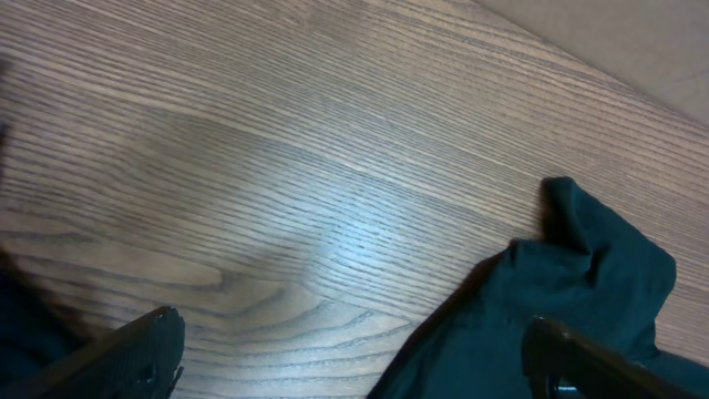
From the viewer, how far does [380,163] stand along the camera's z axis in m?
0.257

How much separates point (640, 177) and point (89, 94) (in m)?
0.439

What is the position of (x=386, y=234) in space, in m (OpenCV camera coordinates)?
(0.021, 0.024, 0.254)

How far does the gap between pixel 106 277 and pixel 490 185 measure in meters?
0.266

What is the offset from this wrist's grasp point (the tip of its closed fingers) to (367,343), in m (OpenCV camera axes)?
(0.009, 0.063, 0.149)

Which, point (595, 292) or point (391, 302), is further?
point (595, 292)

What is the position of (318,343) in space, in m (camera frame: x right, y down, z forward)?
(-0.025, 0.093, 0.235)

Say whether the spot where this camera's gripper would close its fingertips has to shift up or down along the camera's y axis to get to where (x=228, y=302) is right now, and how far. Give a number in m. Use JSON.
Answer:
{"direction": "down", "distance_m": 0.029}

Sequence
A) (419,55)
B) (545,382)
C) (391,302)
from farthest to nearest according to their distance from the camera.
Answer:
(419,55), (391,302), (545,382)

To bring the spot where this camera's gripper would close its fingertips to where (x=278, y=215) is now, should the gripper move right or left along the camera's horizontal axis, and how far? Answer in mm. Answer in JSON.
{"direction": "left", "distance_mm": 49}

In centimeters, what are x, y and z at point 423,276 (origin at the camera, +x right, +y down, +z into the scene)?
(4.9, 5.5, 26.0)

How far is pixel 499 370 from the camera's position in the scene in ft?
0.887

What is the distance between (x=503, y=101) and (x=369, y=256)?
6.63 inches

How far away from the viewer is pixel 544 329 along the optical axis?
8.6 centimetres

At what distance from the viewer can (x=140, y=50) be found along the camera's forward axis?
0.218 m

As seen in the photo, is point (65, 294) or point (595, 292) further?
point (595, 292)

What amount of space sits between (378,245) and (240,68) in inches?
5.89

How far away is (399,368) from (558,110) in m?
0.249

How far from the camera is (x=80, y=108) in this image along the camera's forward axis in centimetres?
20.6

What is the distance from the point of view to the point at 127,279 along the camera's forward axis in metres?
0.207

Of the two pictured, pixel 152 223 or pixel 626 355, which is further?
pixel 626 355

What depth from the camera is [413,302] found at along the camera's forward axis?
0.256 meters

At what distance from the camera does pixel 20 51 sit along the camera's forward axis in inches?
7.89

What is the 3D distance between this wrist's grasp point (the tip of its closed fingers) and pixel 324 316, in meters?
0.150

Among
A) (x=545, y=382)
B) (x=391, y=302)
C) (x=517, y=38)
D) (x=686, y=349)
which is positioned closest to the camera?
(x=545, y=382)

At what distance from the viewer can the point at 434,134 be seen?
272 millimetres

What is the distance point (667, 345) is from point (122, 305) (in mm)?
439
